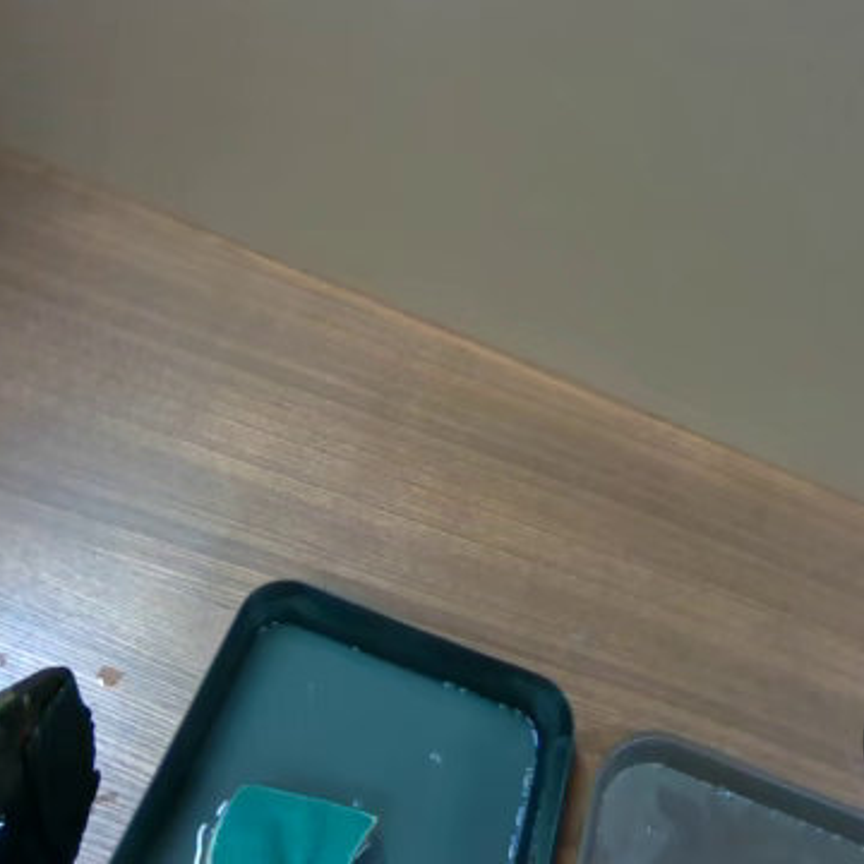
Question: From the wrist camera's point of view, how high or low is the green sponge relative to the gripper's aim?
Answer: Down: 0.244 meters

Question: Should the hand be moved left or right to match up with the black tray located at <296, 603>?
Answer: Left

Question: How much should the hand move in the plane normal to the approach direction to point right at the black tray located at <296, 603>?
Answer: Left: 0.103 meters / down: 0.204 meters

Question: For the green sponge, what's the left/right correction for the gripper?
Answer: Left: 0.091 meters

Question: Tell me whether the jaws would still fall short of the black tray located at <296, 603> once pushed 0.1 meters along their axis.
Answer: Yes

